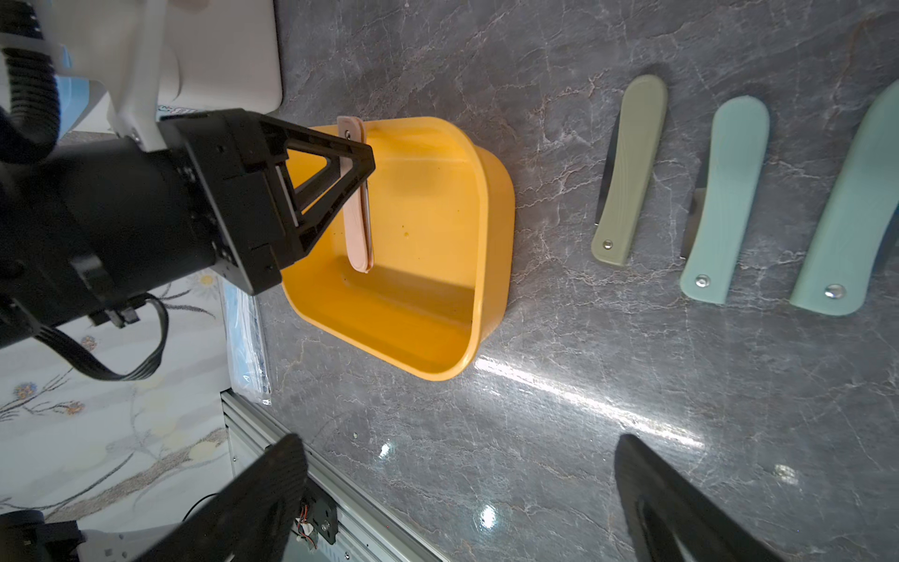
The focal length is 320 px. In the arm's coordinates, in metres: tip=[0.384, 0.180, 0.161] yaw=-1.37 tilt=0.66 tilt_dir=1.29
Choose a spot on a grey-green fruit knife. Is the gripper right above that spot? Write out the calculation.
Grey-green fruit knife: at (732, 168)
Where the gripper would land: (583, 318)
Error right in the image ≈ 0.067 m
Error up in the image ≈ 0.087 m
Image right, in the arm's axes = (cos(yaw), sin(yaw)) = (cos(-1.37), sin(-1.37)) = (0.199, -0.980)
Image up, in the arm's axes = (-sin(yaw), cos(yaw)) = (0.980, 0.199)
Move = error right * image right + error up * image up = 0.067 * (0.199, -0.980) + 0.087 * (0.980, 0.199) = (0.099, -0.048) m
Goal = tip + move = (0.384, 0.180) + (0.099, -0.048) = (0.483, 0.132) m
Length of the move = sqrt(0.099^2 + (-0.048)^2) = 0.110 m
Lined up (within 0.02 m)? 0.110 >= 0.02, so no
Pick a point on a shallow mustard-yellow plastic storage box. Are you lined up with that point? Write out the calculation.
Shallow mustard-yellow plastic storage box: at (416, 311)
Where the gripper would land: (583, 318)
Error right in the image ≈ -0.150 m
Error up in the image ≈ -0.021 m (measured in the arm's xy plane; from this camera angle, the point appears above the landing spot)
Image right, in the arm's axes = (cos(yaw), sin(yaw)) = (cos(-1.37), sin(-1.37)) = (0.199, -0.980)
Image up, in the arm's axes = (-sin(yaw), cos(yaw)) = (0.980, 0.199)
Move = error right * image right + error up * image up = -0.150 * (0.199, -0.980) + (-0.021) * (0.980, 0.199) = (-0.050, 0.143) m
Goal = tip + move = (0.384, 0.180) + (-0.050, 0.143) = (0.334, 0.323) m
Length of the move = sqrt((-0.050)^2 + 0.143^2) = 0.151 m
Lined up (within 0.02 m)? 0.151 >= 0.02, so no
